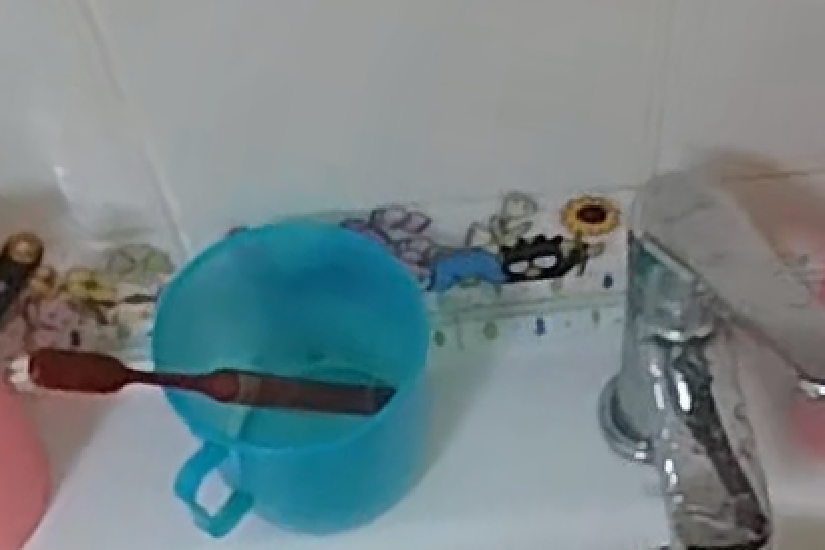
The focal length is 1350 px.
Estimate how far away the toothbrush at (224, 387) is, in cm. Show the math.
Edges: (10, 367), (391, 397)
Physical size across the view ≈ 14.2 cm
Apparent size = √((391 - 10)² + (397 - 367)²) = 382 px
Distance from the camera = focal length × physical size / apparent size = 1350 × 14.2 / 382 = 50.2 cm
